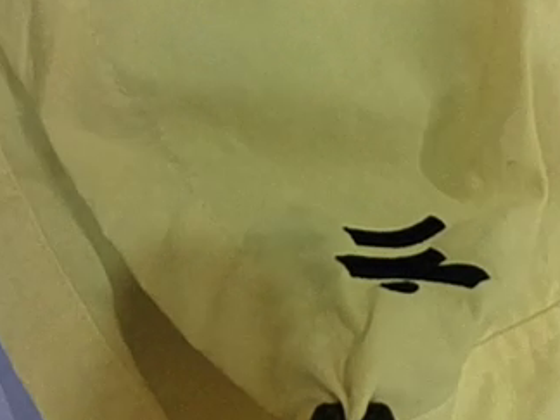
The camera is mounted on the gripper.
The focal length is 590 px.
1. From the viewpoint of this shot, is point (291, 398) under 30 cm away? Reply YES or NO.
YES
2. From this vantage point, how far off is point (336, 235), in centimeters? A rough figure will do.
Looks like 12 cm.
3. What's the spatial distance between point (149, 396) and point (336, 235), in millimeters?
I'd say 55 mm.
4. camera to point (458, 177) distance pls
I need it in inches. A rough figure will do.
It's roughly 5 in from the lens.
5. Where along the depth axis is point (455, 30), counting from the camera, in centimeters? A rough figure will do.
It's about 13 cm away.
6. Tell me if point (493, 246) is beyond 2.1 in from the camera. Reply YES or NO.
YES
